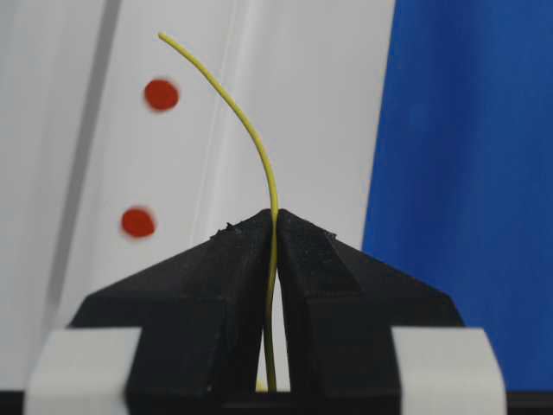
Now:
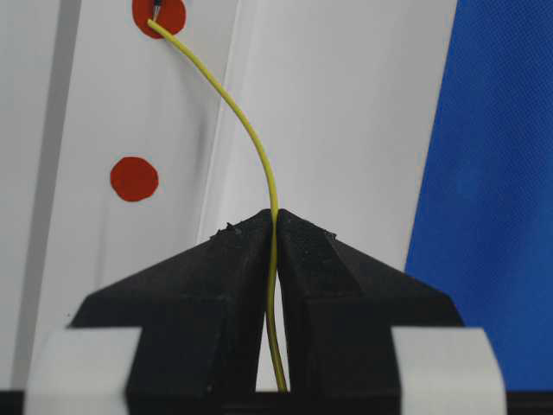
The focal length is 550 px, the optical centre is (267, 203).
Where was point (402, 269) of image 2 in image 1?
[368, 182]
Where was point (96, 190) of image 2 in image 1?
[131, 104]
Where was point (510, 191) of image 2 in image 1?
[448, 121]
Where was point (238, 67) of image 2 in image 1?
[238, 23]
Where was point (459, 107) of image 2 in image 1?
[404, 59]
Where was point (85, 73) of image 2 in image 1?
[126, 20]
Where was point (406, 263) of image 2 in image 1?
[371, 177]
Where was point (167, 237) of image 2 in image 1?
[184, 139]
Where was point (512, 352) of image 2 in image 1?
[462, 250]
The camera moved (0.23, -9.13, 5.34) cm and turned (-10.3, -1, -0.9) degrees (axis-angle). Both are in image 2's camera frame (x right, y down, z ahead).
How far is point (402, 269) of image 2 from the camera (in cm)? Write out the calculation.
Same point in image 1: (368, 182)
Lens distortion: small
Corrected for the turn = (368, 182) rotated by (10.3, 1, 0.9) degrees = (382, 83)
Parallax in y = 83 - 269 = -186 px
Pixels from centre = 83 - 203 = -120 px
Depth = (focal length × move down - pixels from centre × move ahead) / parallax = (550 × (-9.13) - (-120) × 5.34) / (-186) = (-5021.5 - (-640.8)) / (-186) = -4380.7 / (-186) = 23.6 cm
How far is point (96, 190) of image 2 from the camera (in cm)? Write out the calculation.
Same point in image 1: (131, 104)
Lens distortion: small
Corrected for the turn = (131, 104) rotated by (10.3, 1, 0.9) degrees = (137, -4)
Parallax in y = -4 - 190 = -194 px
Pixels from centre = -4 - 203 = -207 px
Depth = (focal length × move down - pixels from centre × move ahead) / parallax = (550 × (-9.13) - (-207) × 5.34) / (-194) = (-5021.5 - (-1105.38)) / (-194) = -3916.12 / (-194) = 20.2 cm
